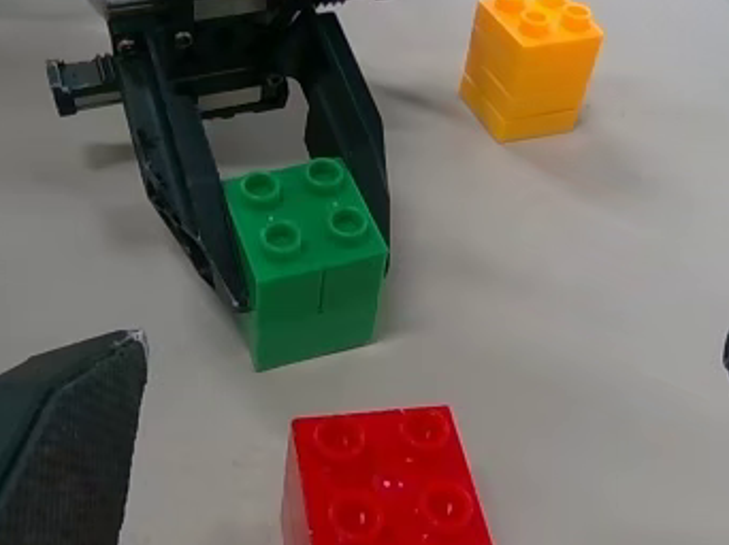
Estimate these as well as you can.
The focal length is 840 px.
1. How distant is point (96,228) from point (559,177)?
A) 3.3in
B) 5.6in
B)
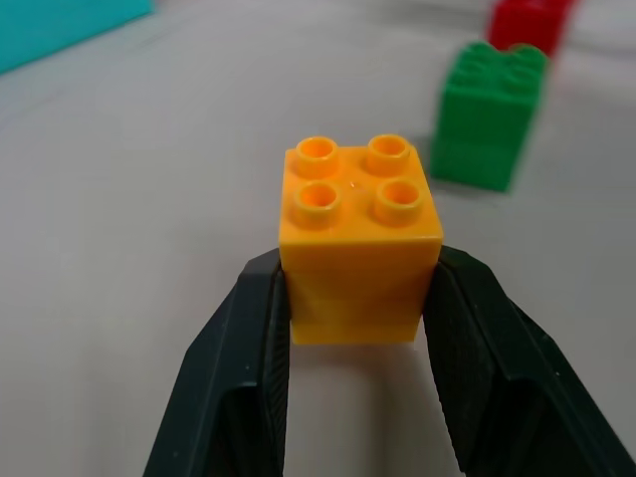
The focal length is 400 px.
2. How distant is point (457,420) from point (477,204)?
A) 3.5in
B) 1.6in
A)
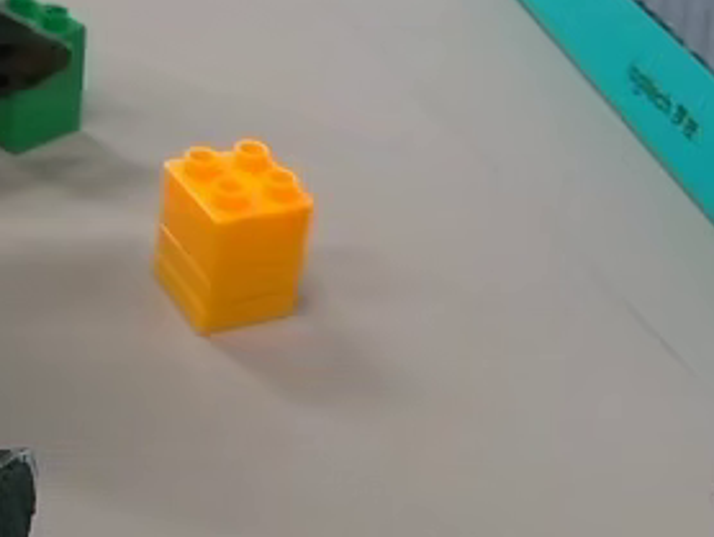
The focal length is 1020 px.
3. How distant is point (160,237) from point (245,445)?
A) 2.8in
B) 5.2in
A)
